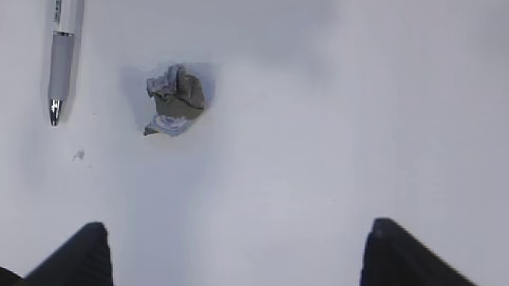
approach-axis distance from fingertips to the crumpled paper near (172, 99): 17.2 cm
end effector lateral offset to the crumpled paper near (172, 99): left 3.1 cm
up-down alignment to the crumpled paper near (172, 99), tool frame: down 3.3 cm
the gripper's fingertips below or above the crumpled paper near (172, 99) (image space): below
